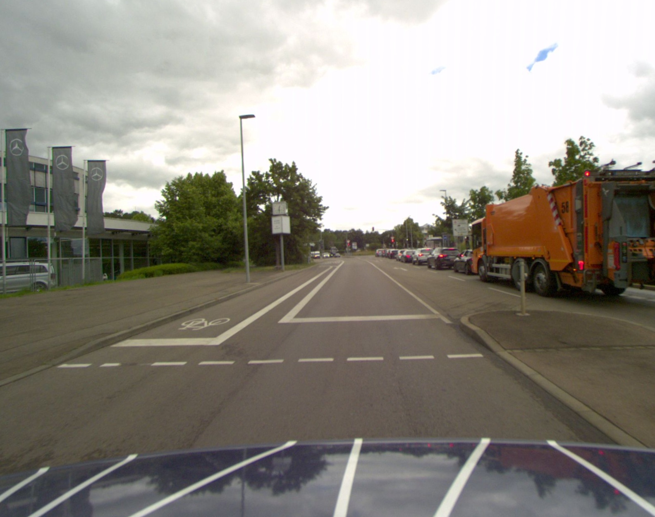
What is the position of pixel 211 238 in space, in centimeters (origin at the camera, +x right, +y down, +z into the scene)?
(-1105, -200, 3763)

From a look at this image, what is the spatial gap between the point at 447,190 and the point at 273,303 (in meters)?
35.1

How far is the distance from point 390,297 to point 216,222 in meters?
29.4

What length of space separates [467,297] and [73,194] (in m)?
20.7

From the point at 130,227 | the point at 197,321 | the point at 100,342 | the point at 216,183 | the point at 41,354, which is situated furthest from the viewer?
the point at 216,183

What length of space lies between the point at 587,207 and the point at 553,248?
1509mm

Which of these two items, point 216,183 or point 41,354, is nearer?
point 41,354

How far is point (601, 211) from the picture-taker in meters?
8.59

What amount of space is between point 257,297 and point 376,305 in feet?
16.3

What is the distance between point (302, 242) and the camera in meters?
40.9

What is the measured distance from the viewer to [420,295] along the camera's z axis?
43.3 ft

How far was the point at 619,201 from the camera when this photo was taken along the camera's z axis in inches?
346

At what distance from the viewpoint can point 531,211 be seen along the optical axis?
11.3 metres

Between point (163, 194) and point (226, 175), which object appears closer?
point (163, 194)

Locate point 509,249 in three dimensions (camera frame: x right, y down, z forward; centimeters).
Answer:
(668, -33, 1316)

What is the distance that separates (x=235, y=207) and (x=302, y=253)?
10.4 m

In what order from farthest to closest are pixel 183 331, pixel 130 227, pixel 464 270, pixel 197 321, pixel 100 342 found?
pixel 130 227 → pixel 464 270 → pixel 197 321 → pixel 183 331 → pixel 100 342

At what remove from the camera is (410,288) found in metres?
15.4

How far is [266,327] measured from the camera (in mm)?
8690

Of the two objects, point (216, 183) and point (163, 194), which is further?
point (216, 183)

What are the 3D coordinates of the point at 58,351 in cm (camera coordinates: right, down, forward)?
(-455, 158, 691)

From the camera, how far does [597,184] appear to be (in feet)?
29.2

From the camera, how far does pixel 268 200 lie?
33.3 meters
